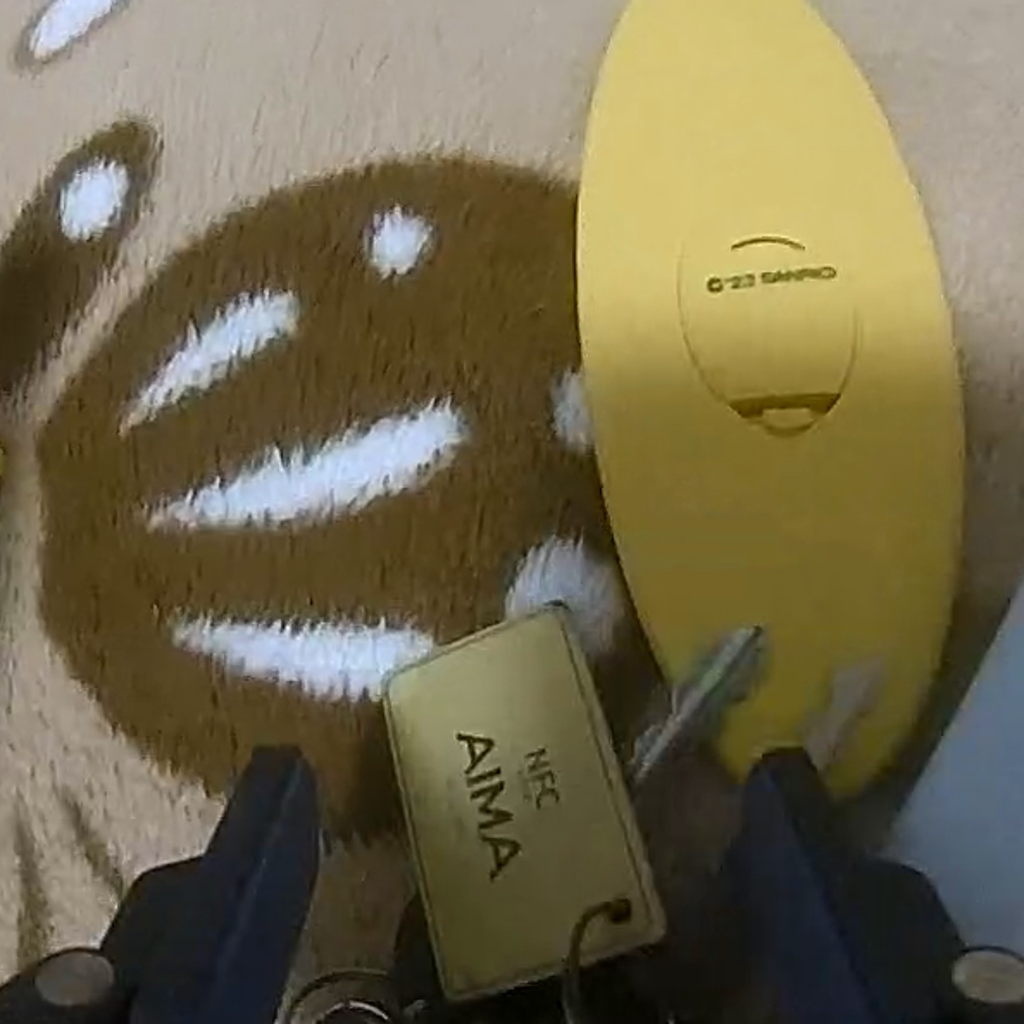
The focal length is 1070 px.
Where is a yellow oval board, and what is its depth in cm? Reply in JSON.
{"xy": [762, 309], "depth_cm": 15.2}
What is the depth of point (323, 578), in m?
0.16
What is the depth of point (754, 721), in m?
0.13
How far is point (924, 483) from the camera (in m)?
0.14
